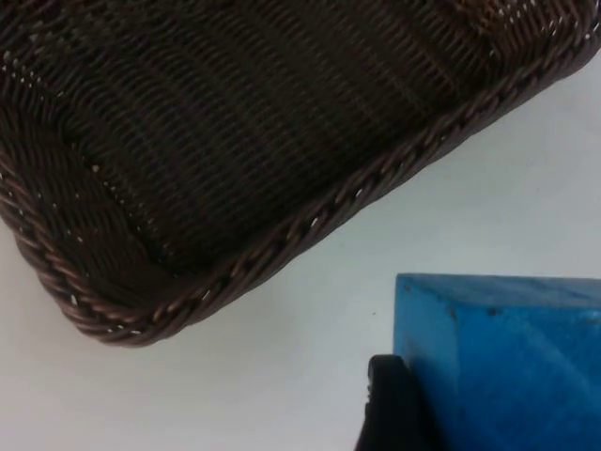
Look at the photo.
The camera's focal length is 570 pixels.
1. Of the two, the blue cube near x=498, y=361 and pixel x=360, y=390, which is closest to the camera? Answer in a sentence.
Measured from the camera, the closer of the blue cube near x=498, y=361 and pixel x=360, y=390 is the blue cube near x=498, y=361.
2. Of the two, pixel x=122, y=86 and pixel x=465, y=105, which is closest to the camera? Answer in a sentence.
Measured from the camera, the closer of pixel x=122, y=86 and pixel x=465, y=105 is pixel x=465, y=105.
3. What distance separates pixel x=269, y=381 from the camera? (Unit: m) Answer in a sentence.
The z-distance from the camera to pixel x=269, y=381 is 0.303 m.
